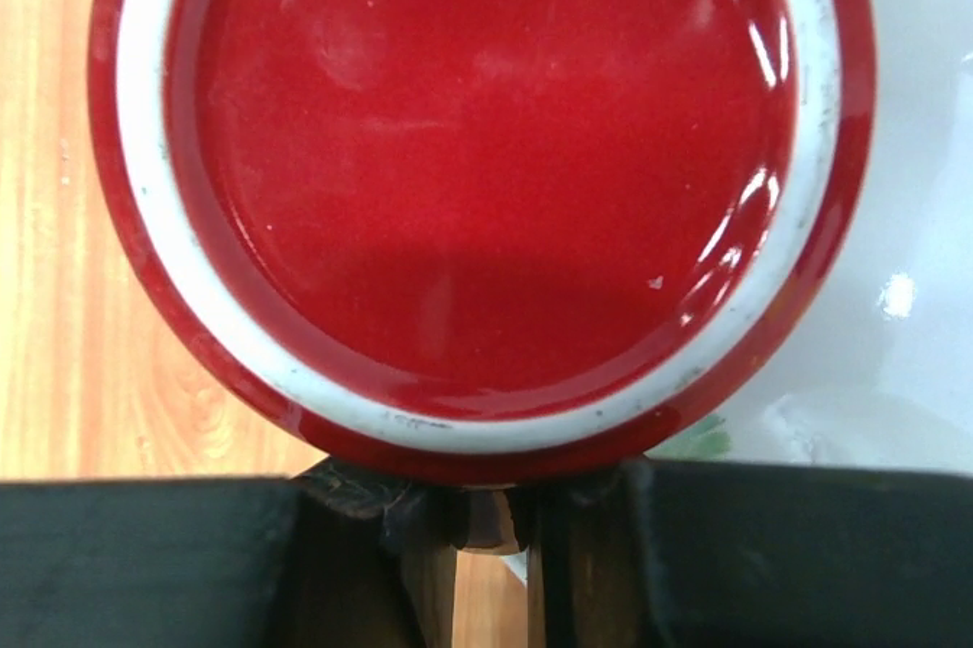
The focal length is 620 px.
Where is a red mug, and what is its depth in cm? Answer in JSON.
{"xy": [479, 171], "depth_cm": 7.1}
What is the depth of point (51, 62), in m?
0.170
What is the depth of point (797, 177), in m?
0.066
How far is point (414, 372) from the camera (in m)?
0.072
